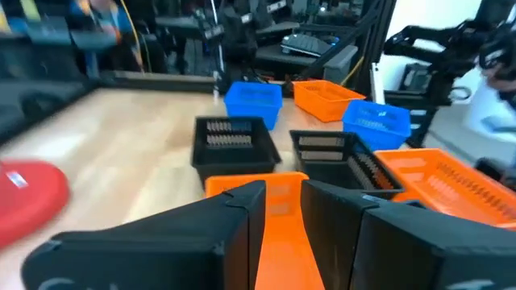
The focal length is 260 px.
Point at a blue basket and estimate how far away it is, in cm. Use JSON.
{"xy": [380, 115], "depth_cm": 56.6}
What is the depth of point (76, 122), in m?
0.54
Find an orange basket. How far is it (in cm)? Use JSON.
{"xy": [287, 268], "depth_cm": 26.6}
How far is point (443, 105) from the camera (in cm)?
81.6
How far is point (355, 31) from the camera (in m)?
0.72
